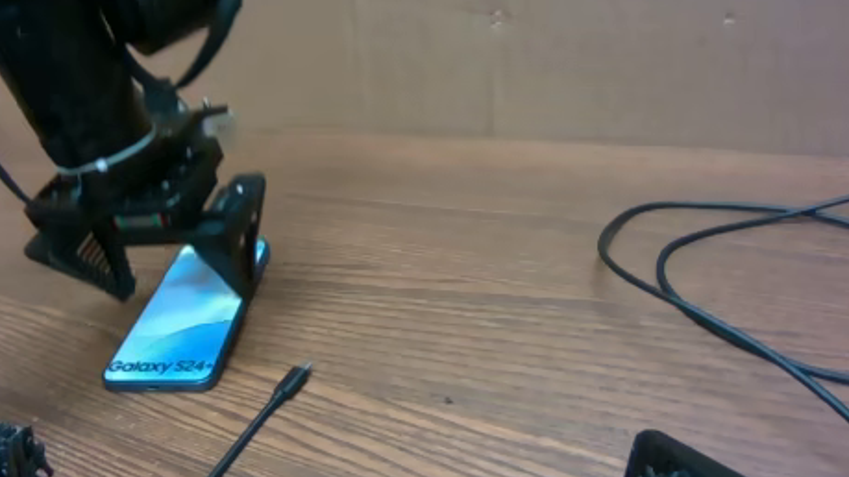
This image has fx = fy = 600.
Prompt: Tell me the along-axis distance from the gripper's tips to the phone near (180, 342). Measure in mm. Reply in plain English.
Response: The along-axis distance from the fingertips to the phone near (180, 342) works out to 252 millimeters.

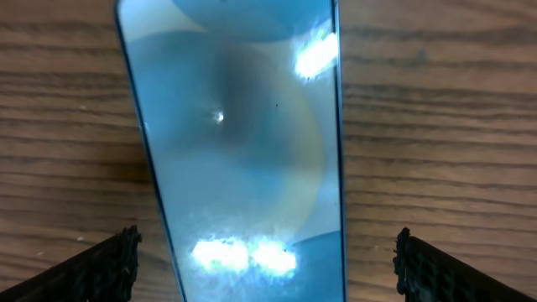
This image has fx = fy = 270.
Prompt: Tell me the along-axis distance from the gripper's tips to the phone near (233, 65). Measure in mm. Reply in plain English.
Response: The along-axis distance from the fingertips to the phone near (233, 65) works out to 33 millimeters.

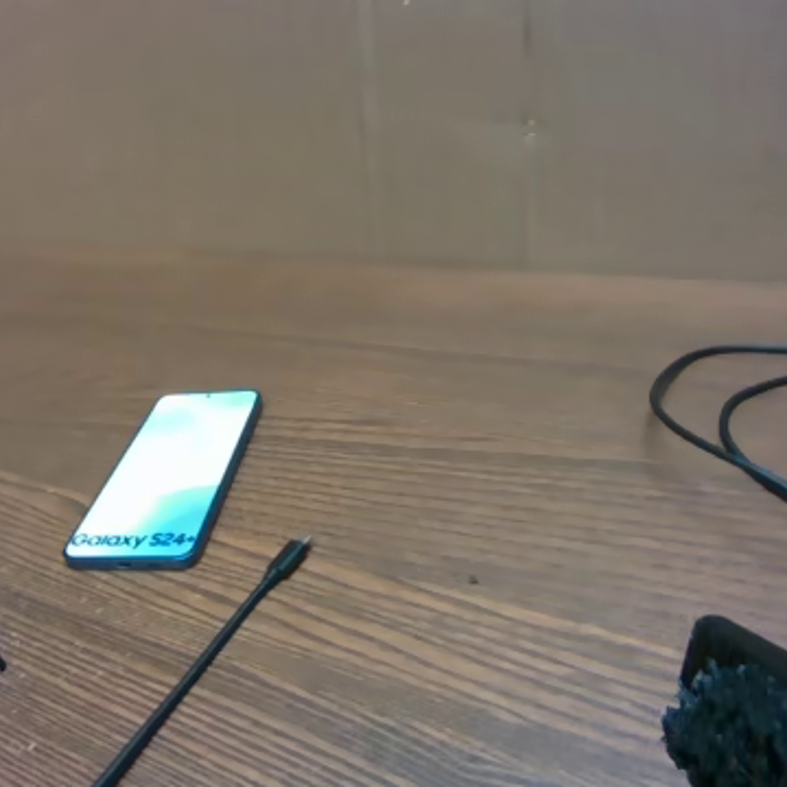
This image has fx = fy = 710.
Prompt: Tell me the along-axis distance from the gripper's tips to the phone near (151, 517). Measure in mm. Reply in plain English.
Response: The along-axis distance from the fingertips to the phone near (151, 517) works out to 251 millimeters.

